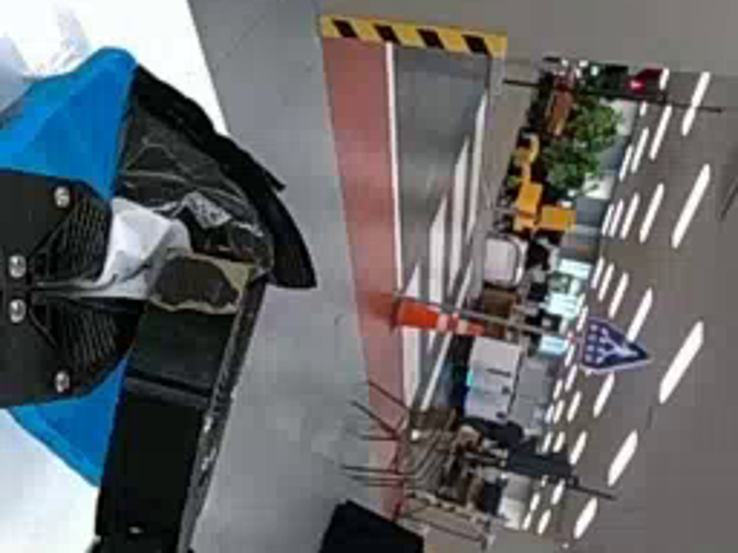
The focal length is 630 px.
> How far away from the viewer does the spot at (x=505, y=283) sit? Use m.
Its depth is about 9.932 meters.
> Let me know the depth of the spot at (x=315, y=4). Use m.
It's about 2.606 meters away.
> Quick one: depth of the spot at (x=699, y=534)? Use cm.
About 470.6 centimeters from the camera.
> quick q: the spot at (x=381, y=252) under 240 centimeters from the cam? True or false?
False.
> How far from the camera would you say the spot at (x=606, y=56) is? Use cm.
I'd say 238.0 centimeters.
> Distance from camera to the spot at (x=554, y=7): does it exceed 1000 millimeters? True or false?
True.
